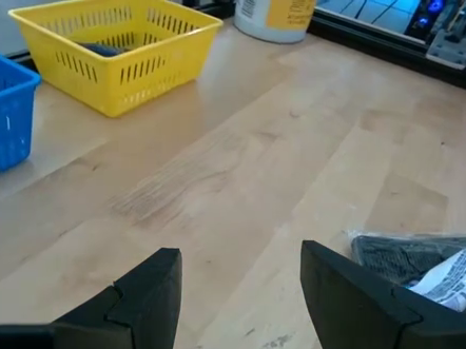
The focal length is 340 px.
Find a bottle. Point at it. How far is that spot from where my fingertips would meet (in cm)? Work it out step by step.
Where the fingertips would meet: at (239, 254), depth ≈ 11.0 cm
Bottle: at (273, 20), depth ≈ 45.9 cm
Forward = object depth - fingertip depth = 45.9 - 11.0 = 34.9 cm
Right of the fingertips ≈ 7.9 cm
Down from the fingertips ≈ -25.4 cm
Total distance = sqrt(forward^2 + right^2 + down^2) = sqrt(34.9^2 + 7.9^2 + (-25.4)^2) = 43.9 cm
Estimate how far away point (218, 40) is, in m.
0.45
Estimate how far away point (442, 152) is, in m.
0.33
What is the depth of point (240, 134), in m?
0.29
